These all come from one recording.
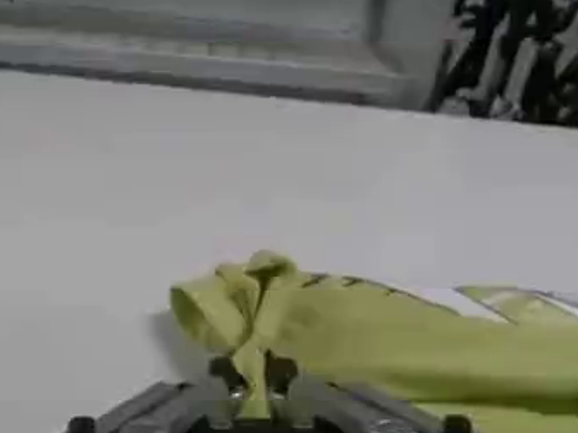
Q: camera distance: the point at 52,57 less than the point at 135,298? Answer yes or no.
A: no
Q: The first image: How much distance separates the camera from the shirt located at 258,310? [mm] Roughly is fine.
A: 240
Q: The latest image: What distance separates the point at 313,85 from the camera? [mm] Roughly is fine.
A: 1035
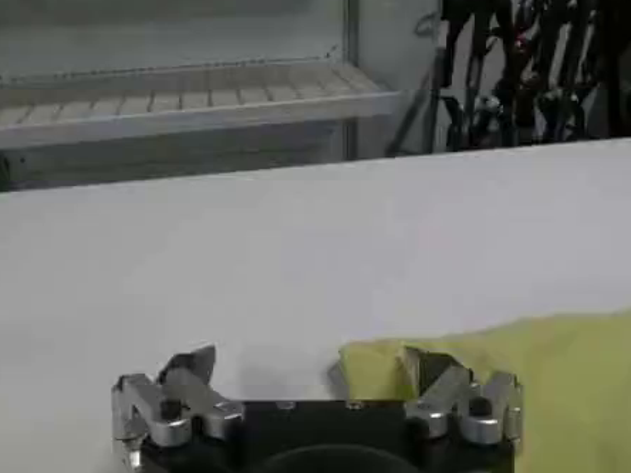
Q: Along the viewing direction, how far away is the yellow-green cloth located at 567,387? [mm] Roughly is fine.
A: 221
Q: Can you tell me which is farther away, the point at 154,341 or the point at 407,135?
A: point at 407,135
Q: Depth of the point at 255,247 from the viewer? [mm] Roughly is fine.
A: 328
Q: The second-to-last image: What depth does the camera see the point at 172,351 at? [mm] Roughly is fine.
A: 231
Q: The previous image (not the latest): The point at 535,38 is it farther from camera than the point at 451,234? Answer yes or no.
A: yes
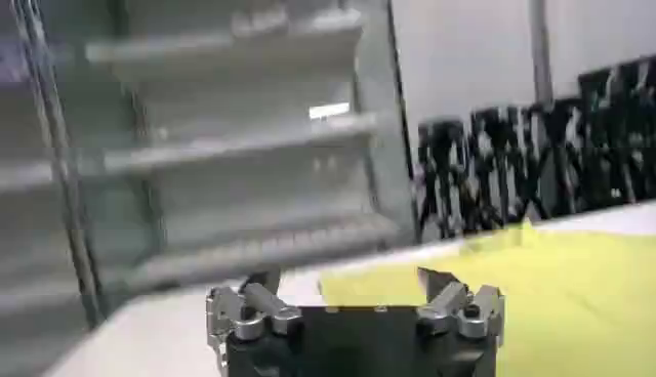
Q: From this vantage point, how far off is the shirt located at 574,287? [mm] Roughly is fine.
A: 418
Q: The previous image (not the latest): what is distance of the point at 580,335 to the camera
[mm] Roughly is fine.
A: 251
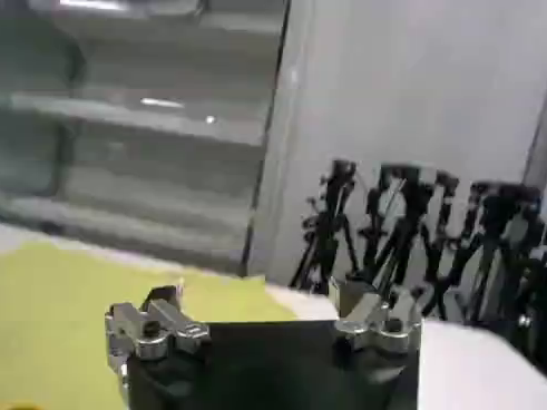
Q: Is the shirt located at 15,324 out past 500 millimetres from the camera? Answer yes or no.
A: no
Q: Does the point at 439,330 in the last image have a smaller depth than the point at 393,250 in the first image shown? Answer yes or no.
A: no
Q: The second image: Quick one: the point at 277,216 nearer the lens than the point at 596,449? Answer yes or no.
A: no
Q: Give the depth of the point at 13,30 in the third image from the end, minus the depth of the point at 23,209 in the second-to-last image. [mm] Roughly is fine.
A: -305
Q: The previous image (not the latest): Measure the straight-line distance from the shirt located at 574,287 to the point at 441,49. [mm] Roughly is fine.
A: 1580
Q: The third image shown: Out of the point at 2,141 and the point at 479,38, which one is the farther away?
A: point at 479,38
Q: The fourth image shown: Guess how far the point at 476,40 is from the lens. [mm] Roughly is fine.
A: 1105
